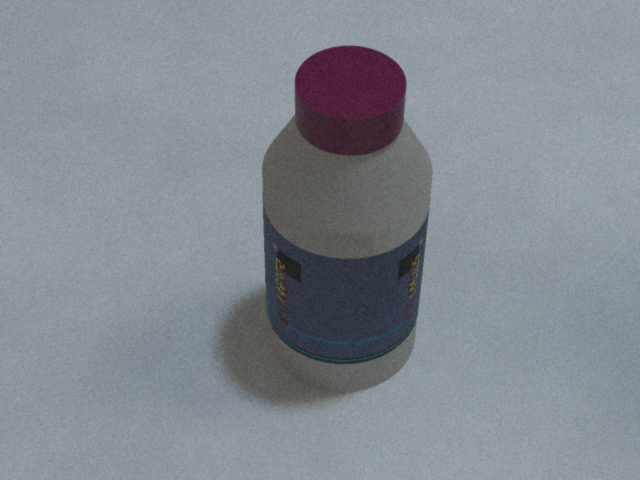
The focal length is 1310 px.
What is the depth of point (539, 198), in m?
0.473
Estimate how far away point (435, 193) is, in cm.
47.4
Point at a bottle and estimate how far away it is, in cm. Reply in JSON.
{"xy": [345, 223], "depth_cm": 35.8}
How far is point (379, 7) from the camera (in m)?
0.545
